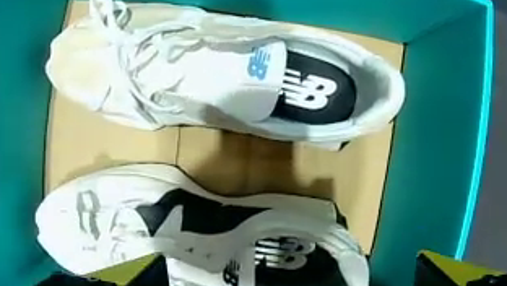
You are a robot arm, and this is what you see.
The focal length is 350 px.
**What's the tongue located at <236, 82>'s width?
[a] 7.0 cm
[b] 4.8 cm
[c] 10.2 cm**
[b]

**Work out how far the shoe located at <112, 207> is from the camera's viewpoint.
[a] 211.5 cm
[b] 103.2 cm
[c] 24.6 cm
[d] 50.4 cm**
[c]

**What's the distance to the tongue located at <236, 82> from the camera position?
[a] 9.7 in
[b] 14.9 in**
[a]

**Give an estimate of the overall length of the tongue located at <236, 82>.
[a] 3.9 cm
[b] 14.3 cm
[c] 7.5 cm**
[c]

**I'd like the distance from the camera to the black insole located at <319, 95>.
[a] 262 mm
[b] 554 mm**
[a]

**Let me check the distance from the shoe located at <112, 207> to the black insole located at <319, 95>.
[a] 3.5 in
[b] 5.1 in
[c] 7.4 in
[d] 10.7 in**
[c]

